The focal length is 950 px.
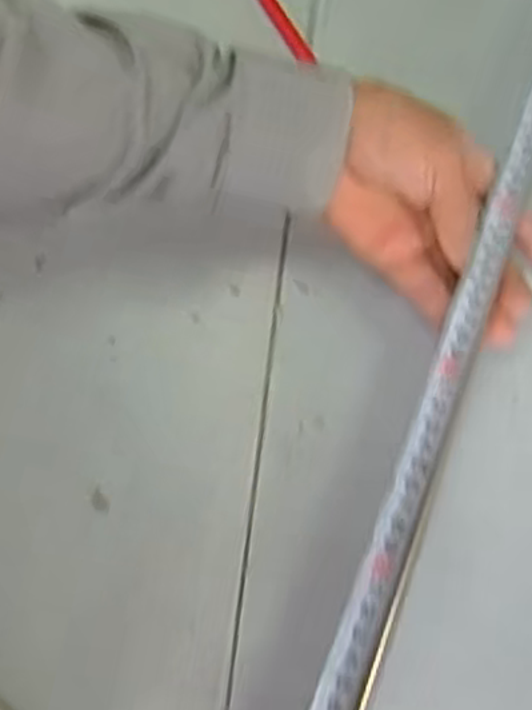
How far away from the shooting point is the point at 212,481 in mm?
528

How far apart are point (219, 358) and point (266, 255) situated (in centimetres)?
6.6

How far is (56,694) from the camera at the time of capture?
48.2 centimetres

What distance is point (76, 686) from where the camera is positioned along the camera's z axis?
0.483 m

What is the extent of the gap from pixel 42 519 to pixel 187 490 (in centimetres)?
7.8

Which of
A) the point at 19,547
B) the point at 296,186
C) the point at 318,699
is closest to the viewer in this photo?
the point at 318,699

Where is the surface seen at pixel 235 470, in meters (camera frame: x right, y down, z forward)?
(-0.016, 0.062, 0.528)

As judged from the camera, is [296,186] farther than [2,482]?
No

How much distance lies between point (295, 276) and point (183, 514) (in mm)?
150

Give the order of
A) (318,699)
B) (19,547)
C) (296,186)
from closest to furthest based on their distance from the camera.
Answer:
(318,699) → (296,186) → (19,547)

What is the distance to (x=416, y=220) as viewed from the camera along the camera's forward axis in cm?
48.3

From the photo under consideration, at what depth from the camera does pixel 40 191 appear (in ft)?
1.379

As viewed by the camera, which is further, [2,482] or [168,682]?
[2,482]

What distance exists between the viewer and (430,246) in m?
0.497

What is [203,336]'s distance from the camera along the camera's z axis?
0.559 metres

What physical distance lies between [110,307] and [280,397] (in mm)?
118

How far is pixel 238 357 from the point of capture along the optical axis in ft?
1.805

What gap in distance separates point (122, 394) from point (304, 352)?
10.7 cm

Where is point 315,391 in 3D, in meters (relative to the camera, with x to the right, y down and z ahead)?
(0.028, 0.020, 0.535)

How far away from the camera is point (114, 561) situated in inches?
20.25

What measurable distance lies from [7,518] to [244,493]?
126 millimetres

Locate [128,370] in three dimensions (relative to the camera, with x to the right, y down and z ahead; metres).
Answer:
(-0.079, 0.008, 0.560)
